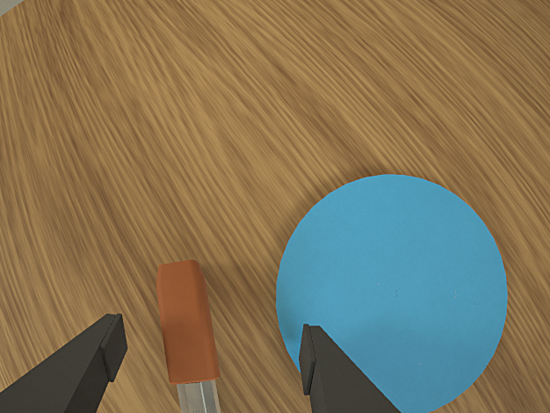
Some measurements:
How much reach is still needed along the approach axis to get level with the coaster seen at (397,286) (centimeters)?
About 1.5 centimeters.
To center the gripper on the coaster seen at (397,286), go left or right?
Right.
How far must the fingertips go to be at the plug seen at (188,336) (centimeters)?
About 0.8 centimeters.
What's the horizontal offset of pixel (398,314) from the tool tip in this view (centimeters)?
6.2 centimeters right.
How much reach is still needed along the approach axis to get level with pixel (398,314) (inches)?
About 0.4 inches.
